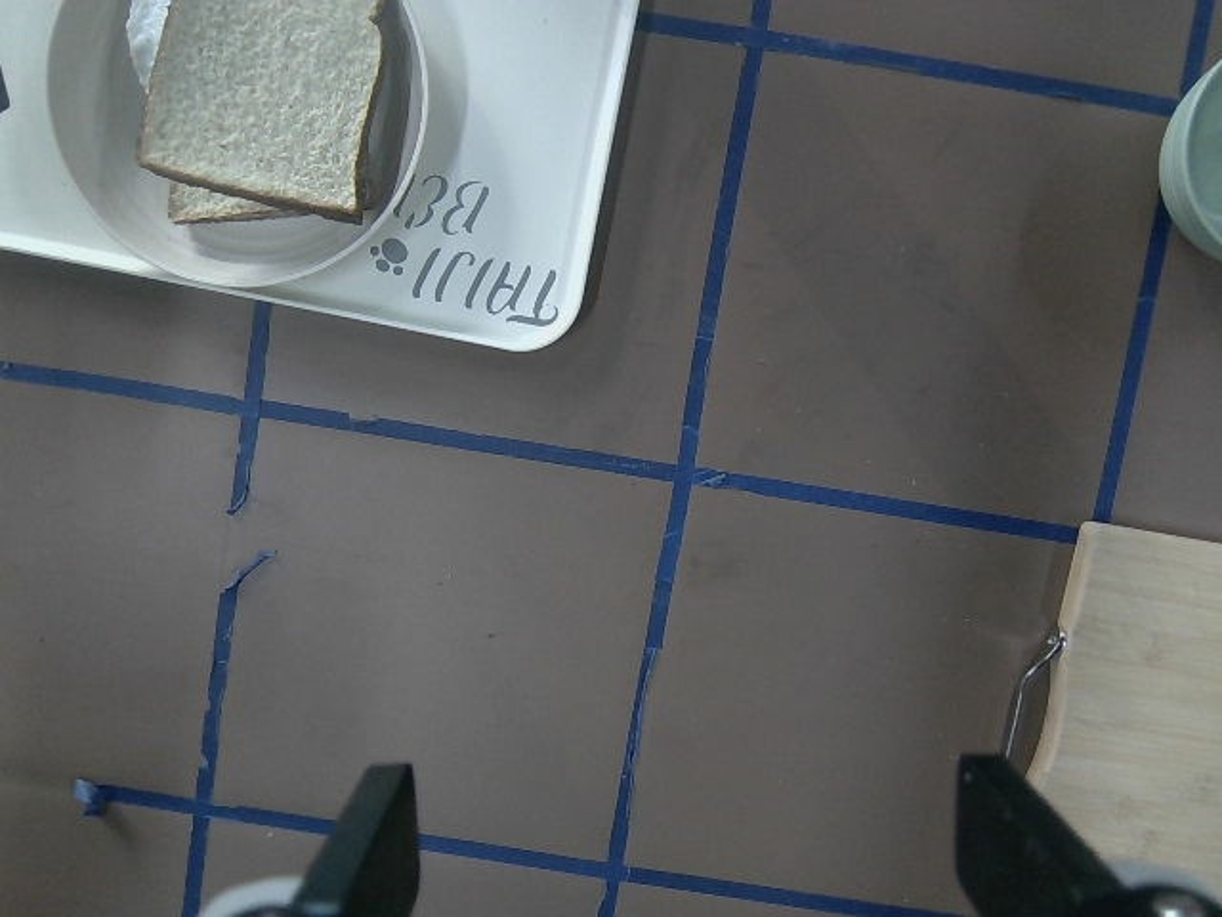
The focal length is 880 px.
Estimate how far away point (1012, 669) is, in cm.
50.6
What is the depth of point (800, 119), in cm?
47.8
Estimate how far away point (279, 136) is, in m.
0.436
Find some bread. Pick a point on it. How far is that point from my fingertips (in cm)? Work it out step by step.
Where the fingertips would meet: at (682, 784), depth ≈ 16.0 cm
Bread: at (268, 77), depth ≈ 43.4 cm
Forward = object depth - fingertip depth = 43.4 - 16.0 = 27.4 cm
Right of the fingertips ≈ -18.5 cm
Down from the fingertips ≈ -24.5 cm
Distance = √(forward² + right² + down²) = √(27.4² + (-18.5)² + (-24.5)²) = 41.1 cm
